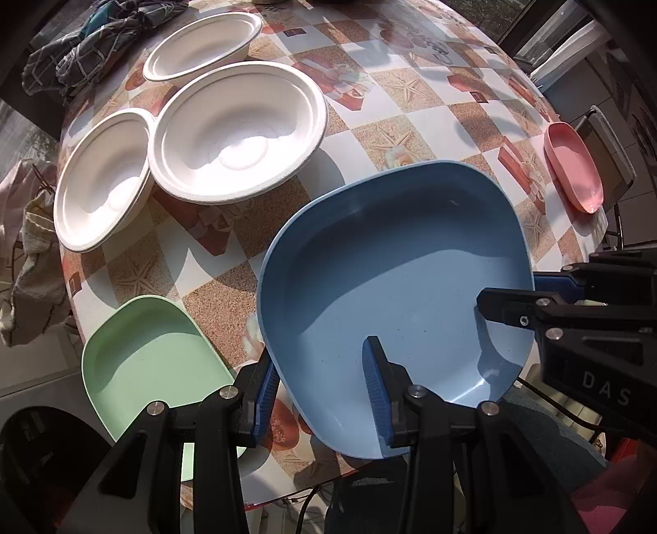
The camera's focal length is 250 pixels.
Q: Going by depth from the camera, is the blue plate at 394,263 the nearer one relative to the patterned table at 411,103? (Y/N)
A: Y
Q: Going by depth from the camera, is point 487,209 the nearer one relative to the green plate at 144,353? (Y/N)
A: Y
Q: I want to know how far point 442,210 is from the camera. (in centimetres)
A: approx. 12 centimetres
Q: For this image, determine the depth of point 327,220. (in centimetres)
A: approx. 11 centimetres
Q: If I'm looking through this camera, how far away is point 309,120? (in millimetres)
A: approx. 150 millimetres
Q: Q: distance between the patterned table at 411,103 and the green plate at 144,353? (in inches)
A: approx. 13 inches
